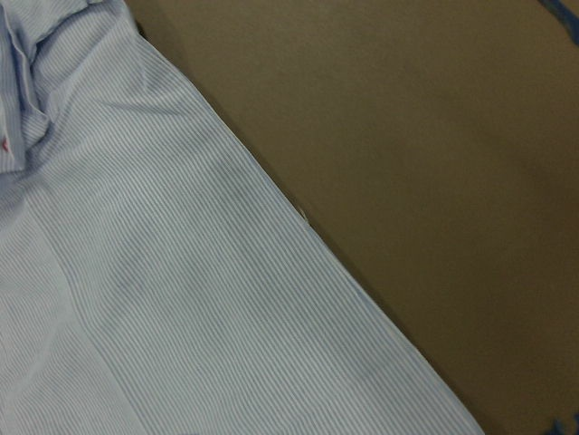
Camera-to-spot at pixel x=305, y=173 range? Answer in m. 0.238 m.
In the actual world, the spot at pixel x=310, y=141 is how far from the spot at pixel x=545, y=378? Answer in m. 0.166 m.
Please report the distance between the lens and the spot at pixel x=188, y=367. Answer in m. 0.238 m.
